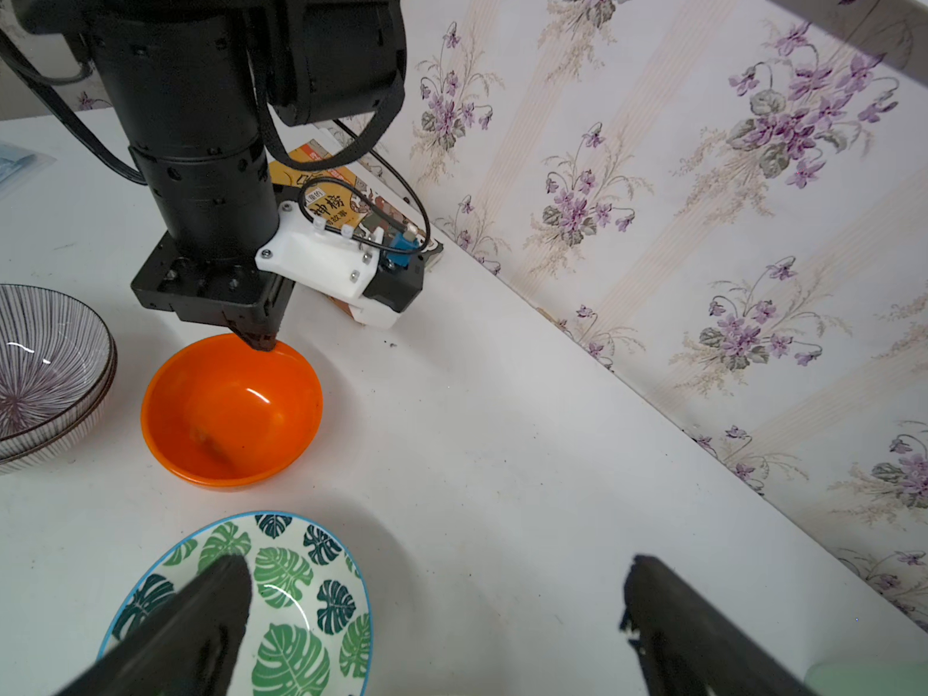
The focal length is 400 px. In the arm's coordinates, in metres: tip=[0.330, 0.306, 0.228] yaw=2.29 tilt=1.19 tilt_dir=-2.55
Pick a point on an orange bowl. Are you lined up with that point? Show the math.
Orange bowl: at (231, 401)
Spot straight below the gripper: (332, 654)
Gap right in the image ≈ -0.103 m
Gap up in the image ≈ 0.154 m
Image right, in the arm's axes = (cos(yaw), sin(yaw)) = (cos(2.29), sin(2.29)) = (-0.659, 0.752)
Image up, in the arm's axes = (-sin(yaw), cos(yaw)) = (-0.752, -0.659)
Move = gap right × image right + gap up × image up = -0.103 × (-0.659, 0.752) + 0.154 × (-0.752, -0.659) = (-0.048, -0.179) m
Goal = tip + move = (0.330, 0.306) + (-0.048, -0.179) = (0.282, 0.127) m
Distance to move = √((-0.048)² + (-0.179)²) = 0.185 m
Lined up (within 0.02 m)? 0.185 ≥ 0.02, so no
